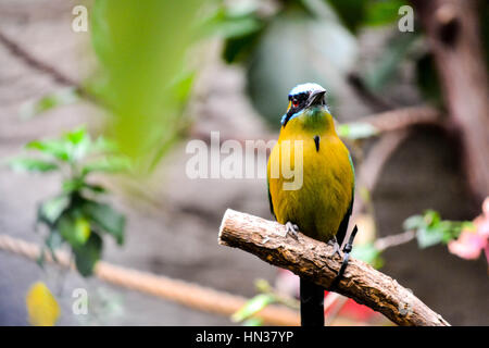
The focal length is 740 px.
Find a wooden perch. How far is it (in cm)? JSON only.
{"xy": [325, 268], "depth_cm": 68.5}
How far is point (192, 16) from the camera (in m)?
0.333
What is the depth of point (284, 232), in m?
0.685
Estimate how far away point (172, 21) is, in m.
0.331
